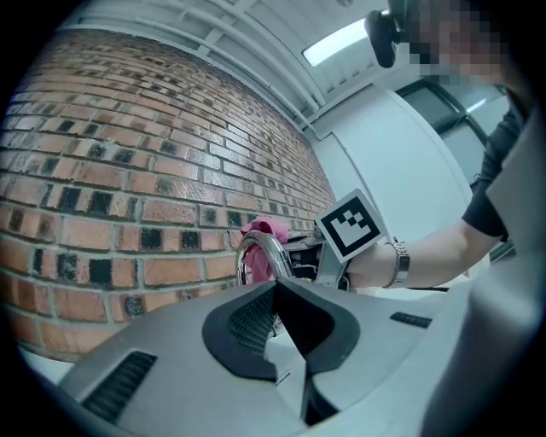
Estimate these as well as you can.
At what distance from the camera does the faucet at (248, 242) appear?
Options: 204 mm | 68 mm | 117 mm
204 mm
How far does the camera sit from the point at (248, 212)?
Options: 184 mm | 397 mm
397 mm
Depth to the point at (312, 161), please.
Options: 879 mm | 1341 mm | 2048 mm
1341 mm
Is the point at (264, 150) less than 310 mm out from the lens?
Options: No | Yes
No
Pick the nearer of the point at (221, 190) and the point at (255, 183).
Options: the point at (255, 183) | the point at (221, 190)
the point at (221, 190)
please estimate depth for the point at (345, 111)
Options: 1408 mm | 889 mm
1408 mm
